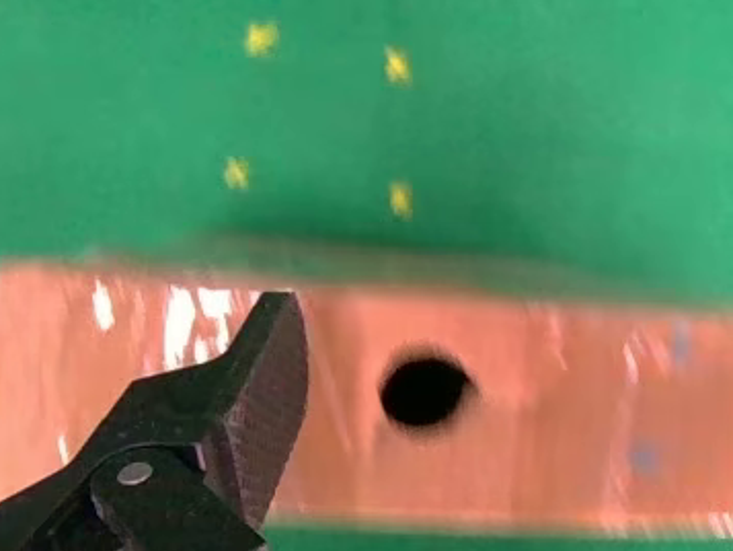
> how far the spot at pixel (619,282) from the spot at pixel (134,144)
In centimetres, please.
Around 23.3 centimetres, point to point.
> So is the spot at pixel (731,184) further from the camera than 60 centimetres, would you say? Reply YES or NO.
NO.
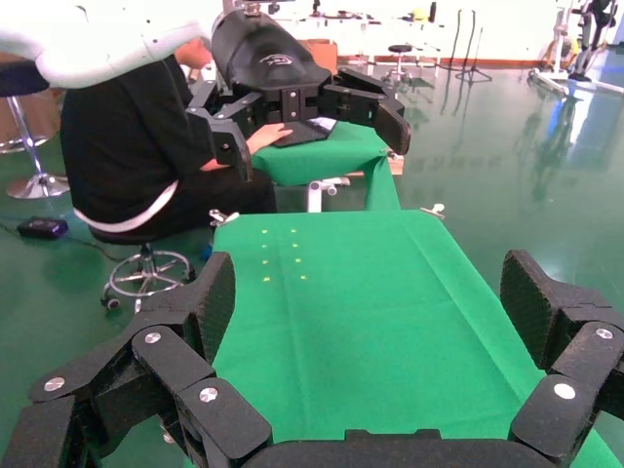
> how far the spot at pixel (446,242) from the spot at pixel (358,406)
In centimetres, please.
Around 47.2 centimetres, point to point.
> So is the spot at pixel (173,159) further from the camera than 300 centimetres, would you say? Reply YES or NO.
NO.
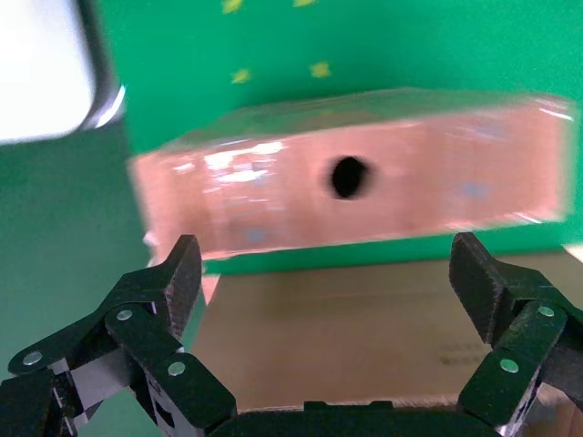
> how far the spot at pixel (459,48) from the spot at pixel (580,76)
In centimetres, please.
Around 11.2 centimetres, point to point.
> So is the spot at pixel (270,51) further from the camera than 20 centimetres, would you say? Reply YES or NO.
YES.
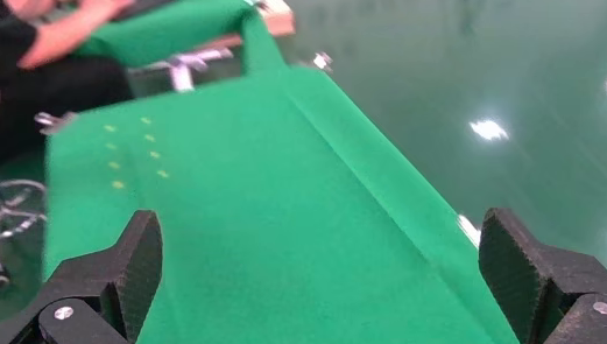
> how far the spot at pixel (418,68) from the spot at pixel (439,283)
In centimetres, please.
Around 165.2 centimetres, point to point.
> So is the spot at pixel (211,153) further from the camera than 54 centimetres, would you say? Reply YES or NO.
YES.
